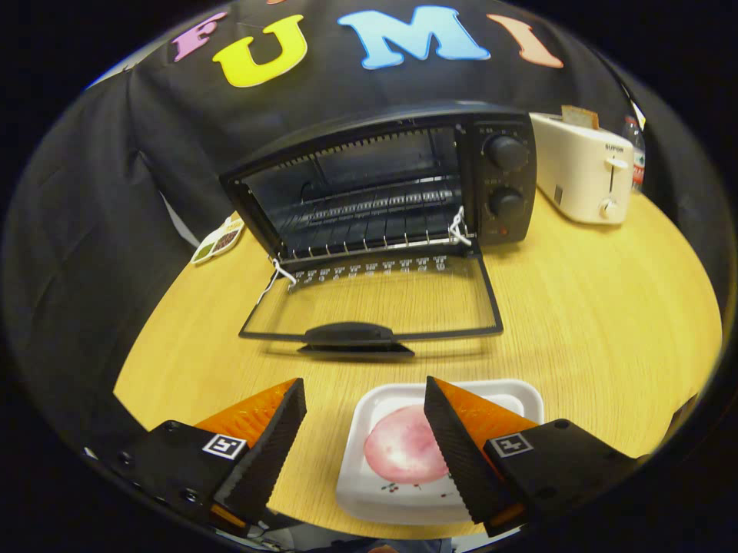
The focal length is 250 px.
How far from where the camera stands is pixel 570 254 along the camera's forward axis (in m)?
0.237

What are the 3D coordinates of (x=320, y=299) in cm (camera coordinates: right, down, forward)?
(-5.8, 3.2, 29.4)

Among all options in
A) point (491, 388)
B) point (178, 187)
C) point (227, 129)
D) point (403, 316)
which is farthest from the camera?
point (178, 187)

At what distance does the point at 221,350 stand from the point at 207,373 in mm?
42

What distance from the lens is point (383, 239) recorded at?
265mm

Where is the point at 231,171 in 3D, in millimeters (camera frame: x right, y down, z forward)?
(-143, -126, 206)

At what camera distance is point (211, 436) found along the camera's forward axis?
58 mm

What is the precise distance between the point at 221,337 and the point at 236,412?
23.8 centimetres

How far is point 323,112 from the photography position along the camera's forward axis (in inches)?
20.03

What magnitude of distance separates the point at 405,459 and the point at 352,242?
0.247m

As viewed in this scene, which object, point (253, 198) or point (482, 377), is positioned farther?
point (253, 198)

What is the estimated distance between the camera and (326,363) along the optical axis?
0.226 metres

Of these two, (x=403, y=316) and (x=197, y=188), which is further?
(x=197, y=188)

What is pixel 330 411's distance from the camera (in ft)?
0.609

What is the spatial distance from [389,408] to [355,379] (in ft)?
0.150

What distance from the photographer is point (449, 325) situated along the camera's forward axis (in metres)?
0.225

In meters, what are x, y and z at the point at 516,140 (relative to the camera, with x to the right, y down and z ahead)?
(0.134, -0.143, 0.160)

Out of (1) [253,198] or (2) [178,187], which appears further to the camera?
(2) [178,187]

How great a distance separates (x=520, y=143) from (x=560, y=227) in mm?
188

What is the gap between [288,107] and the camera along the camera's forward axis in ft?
1.613

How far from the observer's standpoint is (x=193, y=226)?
808mm

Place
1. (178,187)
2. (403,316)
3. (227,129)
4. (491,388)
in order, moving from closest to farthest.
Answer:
(491,388) → (403,316) → (227,129) → (178,187)

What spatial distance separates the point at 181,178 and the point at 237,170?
0.774m
